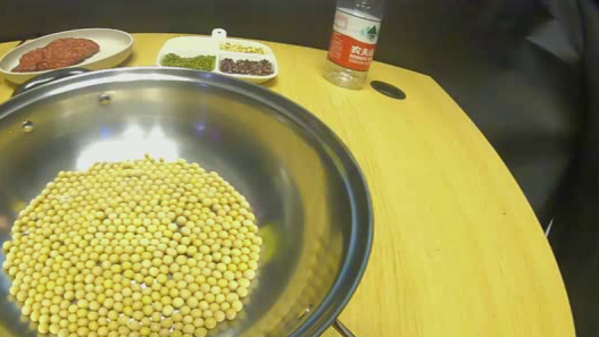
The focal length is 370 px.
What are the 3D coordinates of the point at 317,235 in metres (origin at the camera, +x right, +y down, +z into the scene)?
(0.011, 0.042, 0.206)

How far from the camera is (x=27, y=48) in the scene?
45.6cm

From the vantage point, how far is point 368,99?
523 millimetres

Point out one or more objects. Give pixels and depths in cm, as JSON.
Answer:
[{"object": "pot", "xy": [133, 229], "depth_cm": 21.5}]

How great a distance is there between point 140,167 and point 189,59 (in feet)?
0.961

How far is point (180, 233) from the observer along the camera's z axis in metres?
0.223

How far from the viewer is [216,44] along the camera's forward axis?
0.555 m

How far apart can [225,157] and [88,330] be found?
0.557 feet

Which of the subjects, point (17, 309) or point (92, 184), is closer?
point (17, 309)

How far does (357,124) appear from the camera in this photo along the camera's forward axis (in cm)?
45.2

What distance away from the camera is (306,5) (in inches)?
24.04

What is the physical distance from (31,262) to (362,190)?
0.204 metres

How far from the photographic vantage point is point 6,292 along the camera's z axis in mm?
147

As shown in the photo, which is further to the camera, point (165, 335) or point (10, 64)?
point (10, 64)

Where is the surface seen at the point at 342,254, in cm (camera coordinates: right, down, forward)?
(2.2, 4.5, 17.3)

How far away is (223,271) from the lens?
0.209m

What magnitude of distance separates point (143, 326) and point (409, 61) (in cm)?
70.0
